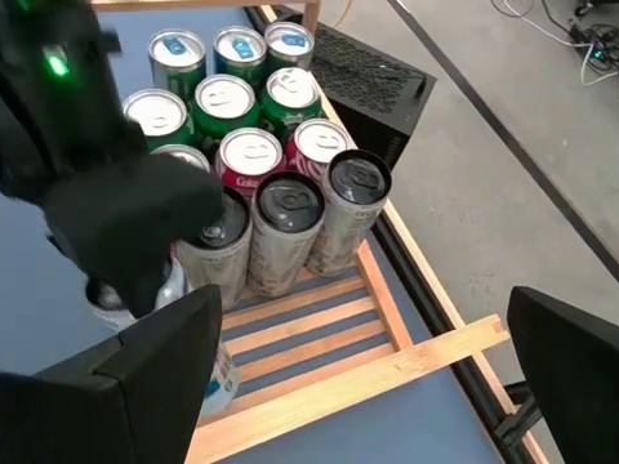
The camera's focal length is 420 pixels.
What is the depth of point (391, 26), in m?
2.08
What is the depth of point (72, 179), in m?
0.17
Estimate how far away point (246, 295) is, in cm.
43.3
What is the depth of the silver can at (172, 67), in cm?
38.1
